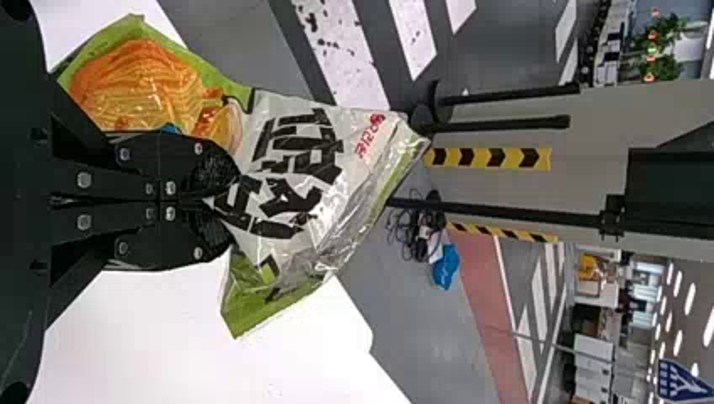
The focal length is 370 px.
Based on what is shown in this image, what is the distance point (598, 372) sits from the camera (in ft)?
29.991

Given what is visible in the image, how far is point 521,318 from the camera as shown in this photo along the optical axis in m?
5.341

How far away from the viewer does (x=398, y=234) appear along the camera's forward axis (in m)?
2.347

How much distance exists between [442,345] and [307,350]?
9.002 ft

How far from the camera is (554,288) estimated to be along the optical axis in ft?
24.900

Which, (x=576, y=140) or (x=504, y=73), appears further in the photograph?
(x=504, y=73)

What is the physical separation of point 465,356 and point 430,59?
9.125 ft

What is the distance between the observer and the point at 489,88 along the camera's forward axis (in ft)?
11.453

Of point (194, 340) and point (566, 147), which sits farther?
point (566, 147)

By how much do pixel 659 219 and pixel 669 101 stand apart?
1.320m

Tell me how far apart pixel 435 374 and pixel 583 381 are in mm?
8926

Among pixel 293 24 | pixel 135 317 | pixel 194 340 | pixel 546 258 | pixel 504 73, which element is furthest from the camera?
pixel 546 258

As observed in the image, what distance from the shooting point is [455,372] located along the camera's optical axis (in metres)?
3.416

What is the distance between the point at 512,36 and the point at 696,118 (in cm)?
248.2

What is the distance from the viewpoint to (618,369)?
370.01 inches

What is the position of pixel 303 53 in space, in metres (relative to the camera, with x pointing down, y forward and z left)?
(-0.644, 1.590, 0.232)

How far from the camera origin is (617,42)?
8.047 metres

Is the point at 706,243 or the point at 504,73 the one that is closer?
the point at 706,243

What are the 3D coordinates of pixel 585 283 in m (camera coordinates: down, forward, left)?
(2.093, 9.089, -5.717)

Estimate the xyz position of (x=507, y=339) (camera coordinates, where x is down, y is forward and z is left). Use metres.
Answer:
(1.856, 4.846, -2.007)

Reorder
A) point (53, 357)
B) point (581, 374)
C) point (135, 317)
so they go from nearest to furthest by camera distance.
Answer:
point (53, 357) → point (135, 317) → point (581, 374)

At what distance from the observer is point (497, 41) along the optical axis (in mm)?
3571

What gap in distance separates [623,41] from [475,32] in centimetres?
819.1
